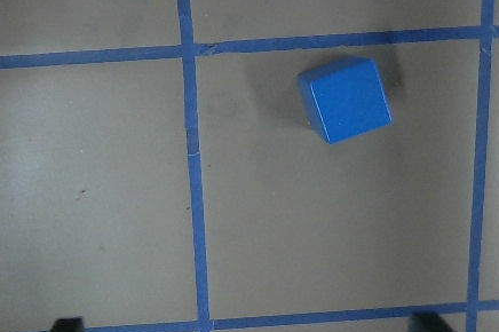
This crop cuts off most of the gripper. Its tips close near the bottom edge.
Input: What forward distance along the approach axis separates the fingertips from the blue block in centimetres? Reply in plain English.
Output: Around 22.4 cm to go.
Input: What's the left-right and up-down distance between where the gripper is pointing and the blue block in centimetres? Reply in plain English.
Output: Adjust 8.5 cm right and 6.4 cm up.
